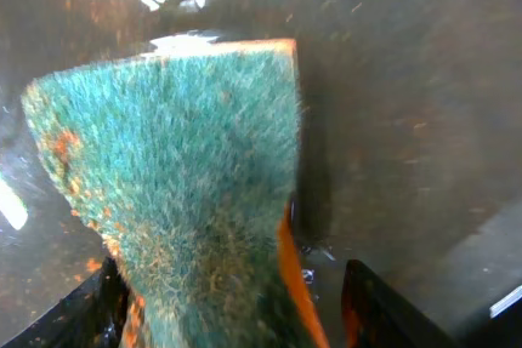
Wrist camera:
Input: Should the TCP slide left or right to align with the green sponge? Return JSON.
Output: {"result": "left"}
